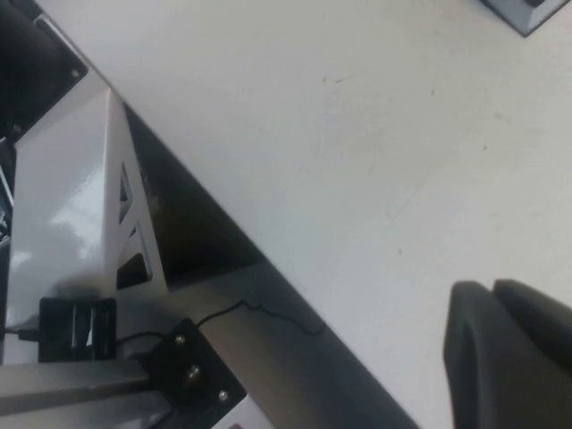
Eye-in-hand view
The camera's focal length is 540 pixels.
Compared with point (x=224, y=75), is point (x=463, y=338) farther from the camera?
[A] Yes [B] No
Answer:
B
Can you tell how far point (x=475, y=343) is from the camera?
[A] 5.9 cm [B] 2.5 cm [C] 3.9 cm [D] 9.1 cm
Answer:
D
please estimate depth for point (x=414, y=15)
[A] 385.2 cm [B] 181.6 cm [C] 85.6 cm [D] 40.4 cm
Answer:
D
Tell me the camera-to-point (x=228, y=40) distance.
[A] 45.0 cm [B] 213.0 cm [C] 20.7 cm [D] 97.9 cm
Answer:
A
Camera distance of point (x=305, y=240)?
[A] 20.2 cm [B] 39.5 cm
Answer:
B
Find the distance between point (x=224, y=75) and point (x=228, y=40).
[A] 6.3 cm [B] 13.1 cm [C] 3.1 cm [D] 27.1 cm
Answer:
C
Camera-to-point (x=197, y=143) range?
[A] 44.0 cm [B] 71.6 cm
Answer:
A
